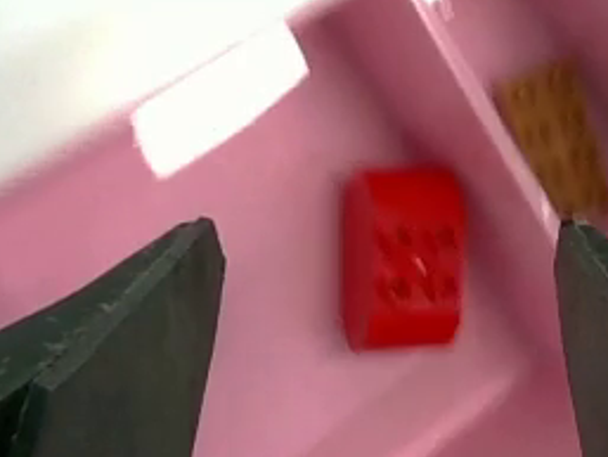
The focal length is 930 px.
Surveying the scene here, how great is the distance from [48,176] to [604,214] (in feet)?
0.68

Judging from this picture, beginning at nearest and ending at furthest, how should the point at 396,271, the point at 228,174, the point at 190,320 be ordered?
the point at 190,320 → the point at 396,271 → the point at 228,174

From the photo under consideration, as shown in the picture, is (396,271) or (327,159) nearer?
(396,271)

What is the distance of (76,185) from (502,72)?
0.16m

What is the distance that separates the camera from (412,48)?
0.29 m

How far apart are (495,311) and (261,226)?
3.78 inches

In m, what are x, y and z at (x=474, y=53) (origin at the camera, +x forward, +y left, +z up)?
(0.348, -0.065, 0.067)

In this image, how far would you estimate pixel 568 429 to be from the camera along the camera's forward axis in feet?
1.01

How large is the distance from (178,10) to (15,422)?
0.859 ft

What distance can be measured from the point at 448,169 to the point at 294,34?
7.4 cm

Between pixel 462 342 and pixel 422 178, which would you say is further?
pixel 462 342

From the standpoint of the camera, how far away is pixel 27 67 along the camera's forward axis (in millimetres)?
317

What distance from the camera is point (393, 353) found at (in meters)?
0.35

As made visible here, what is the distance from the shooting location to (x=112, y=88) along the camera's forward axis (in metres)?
0.32

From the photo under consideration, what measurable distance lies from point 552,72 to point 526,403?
0.412 feet

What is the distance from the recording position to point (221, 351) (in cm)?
33.2

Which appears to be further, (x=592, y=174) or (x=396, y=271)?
(x=592, y=174)

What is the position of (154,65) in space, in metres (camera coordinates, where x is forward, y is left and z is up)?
(0.326, 0.051, 0.057)

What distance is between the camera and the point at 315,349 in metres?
0.34

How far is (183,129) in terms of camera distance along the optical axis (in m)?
0.33

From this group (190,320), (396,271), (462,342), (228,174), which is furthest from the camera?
(462,342)

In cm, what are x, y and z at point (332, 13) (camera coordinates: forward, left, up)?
(32.9, -1.0, 7.7)

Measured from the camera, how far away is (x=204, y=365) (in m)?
0.15
